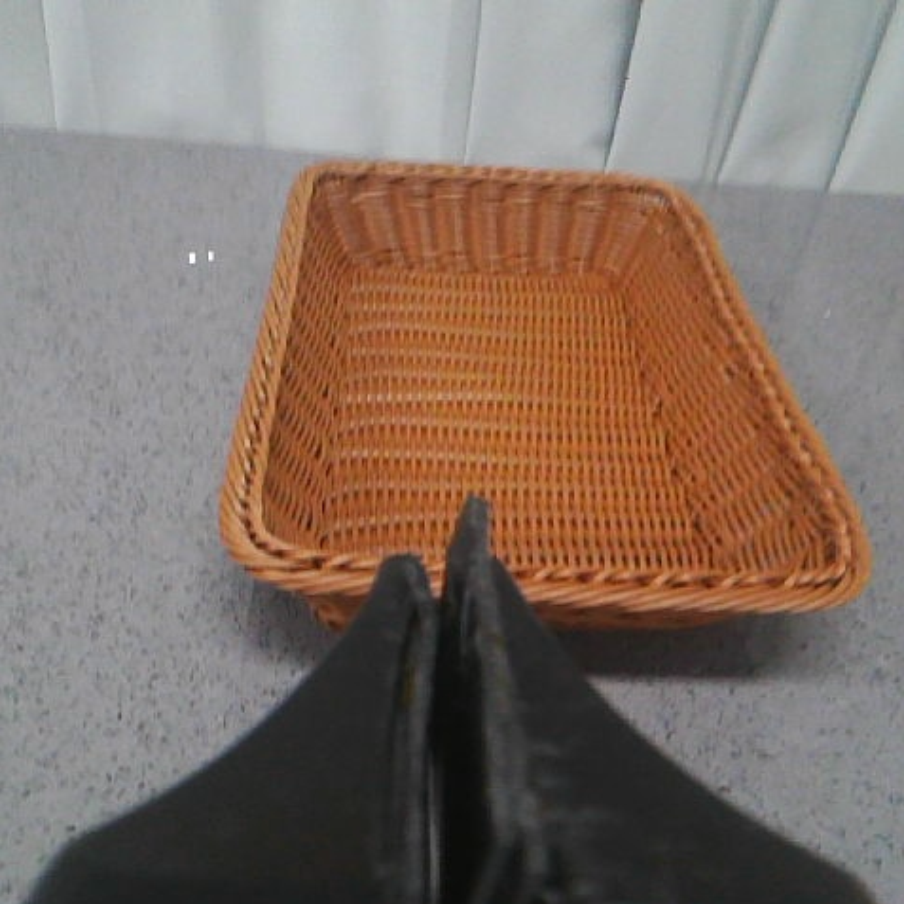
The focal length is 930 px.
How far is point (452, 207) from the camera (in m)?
0.575
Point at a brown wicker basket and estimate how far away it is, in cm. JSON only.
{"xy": [537, 342], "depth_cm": 53.2}
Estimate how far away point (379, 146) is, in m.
0.737
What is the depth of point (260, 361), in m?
0.408
